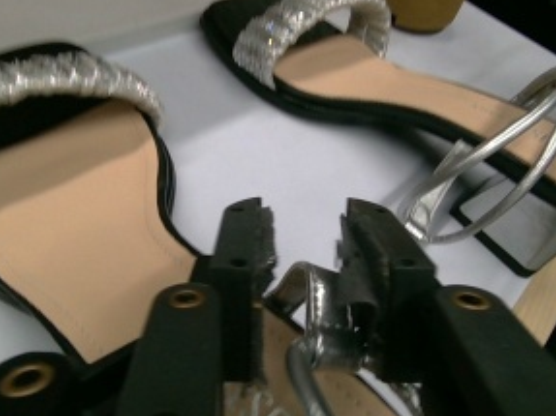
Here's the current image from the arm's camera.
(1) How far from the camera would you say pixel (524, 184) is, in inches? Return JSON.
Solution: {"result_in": 6.7}
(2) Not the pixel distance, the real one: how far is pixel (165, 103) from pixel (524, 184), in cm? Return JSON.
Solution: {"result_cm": 17.3}
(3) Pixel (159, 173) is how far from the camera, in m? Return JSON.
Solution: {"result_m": 0.171}
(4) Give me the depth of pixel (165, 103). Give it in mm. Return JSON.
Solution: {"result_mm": 223}
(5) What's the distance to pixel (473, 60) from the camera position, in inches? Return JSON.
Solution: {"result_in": 13.2}
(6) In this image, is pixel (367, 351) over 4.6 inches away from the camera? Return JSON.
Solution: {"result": false}
